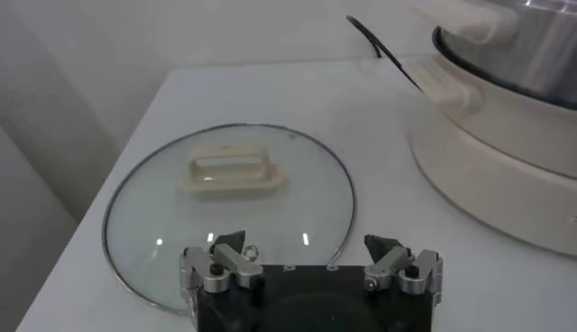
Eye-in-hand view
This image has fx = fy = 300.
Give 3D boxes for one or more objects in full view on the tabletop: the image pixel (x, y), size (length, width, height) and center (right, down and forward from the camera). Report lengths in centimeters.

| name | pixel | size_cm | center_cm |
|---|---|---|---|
| glass pot lid | [292, 198] | [26.4, 23.7, 6.2] | [-6.7, 0.8, 32.4] |

